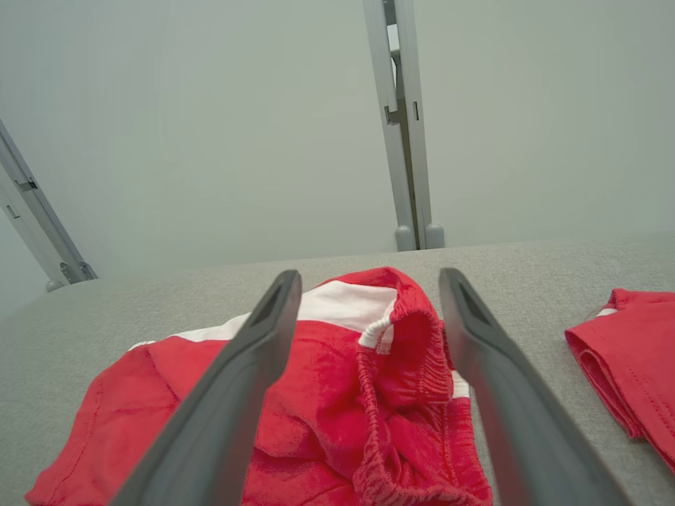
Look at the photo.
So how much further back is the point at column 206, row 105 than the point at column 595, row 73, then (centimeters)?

20.4 cm, approximately.

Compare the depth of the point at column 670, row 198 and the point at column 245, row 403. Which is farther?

The farther one is the point at column 670, row 198.

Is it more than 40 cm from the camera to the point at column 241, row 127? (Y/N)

Y

